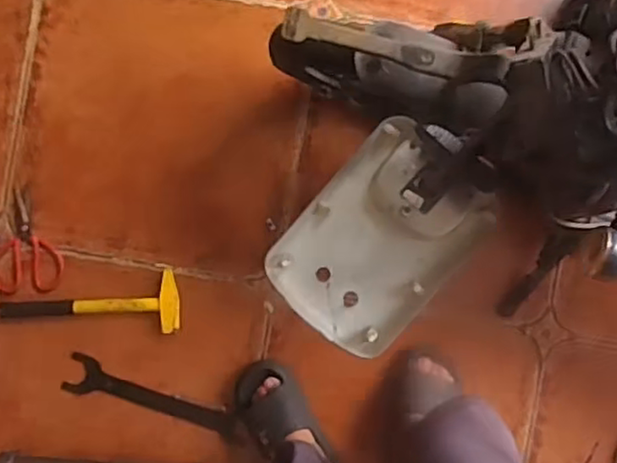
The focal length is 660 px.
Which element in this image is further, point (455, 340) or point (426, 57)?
point (455, 340)

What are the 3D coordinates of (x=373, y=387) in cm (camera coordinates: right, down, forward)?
(11.6, 27.6, 115.5)

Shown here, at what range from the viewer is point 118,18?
1.143 meters

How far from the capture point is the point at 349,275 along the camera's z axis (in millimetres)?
786

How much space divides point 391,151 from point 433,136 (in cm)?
5.1

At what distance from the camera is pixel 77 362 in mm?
1168

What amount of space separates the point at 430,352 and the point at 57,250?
0.674 m

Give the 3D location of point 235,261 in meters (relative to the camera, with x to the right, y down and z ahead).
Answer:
(-0.127, 0.053, 1.153)

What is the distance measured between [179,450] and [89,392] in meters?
0.190

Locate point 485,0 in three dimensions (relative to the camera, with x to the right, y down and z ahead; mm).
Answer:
(308, -401, 1131)

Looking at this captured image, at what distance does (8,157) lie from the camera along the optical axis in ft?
3.763

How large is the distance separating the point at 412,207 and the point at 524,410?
57.8 cm

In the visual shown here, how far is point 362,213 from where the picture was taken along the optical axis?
77.6 centimetres

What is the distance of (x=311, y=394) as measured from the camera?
1142 mm

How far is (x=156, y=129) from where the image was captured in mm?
1185

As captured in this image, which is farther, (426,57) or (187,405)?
(187,405)

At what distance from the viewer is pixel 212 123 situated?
3.910 ft

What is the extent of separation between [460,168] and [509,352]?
1.721 ft

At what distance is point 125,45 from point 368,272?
0.657 metres

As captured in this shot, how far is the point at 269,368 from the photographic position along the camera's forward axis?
1132 mm

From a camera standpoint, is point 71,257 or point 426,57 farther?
point 71,257
